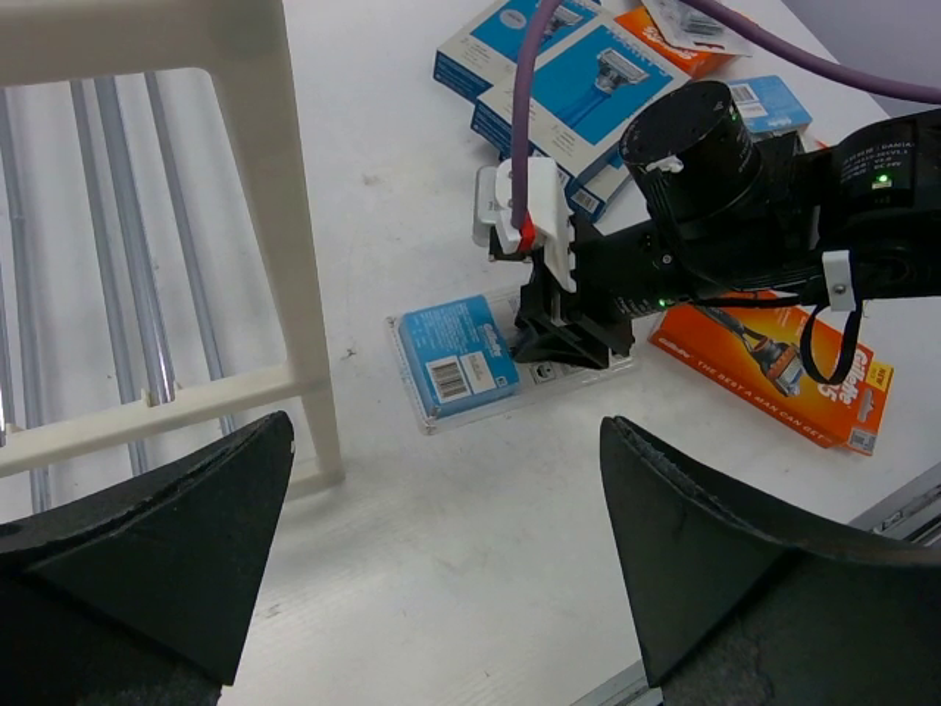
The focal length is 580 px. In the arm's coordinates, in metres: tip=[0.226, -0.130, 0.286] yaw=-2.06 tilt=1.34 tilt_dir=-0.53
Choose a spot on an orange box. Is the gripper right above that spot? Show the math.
Orange box: at (743, 349)
Where the gripper would land: (397, 558)
Error right in the image ≈ 0.277 m
Error up in the image ≈ 0.171 m
Image right, in the arm's axes = (cos(yaw), sin(yaw)) = (cos(-2.06), sin(-2.06)) = (-0.470, -0.883)
Image up, in the arm's axes = (-sin(yaw), cos(yaw)) = (0.883, -0.470)
Move = error right × image right + error up × image up = 0.277 × (-0.470, -0.883) + 0.171 × (0.883, -0.470) = (0.021, -0.325) m
Goal = tip + move = (0.226, -0.130) + (0.021, -0.325) = (0.247, -0.455) m
Distance to move = √(0.021² + (-0.325)²) = 0.326 m
Lined up (within 0.02 m)? 0.326 ≥ 0.02, so no
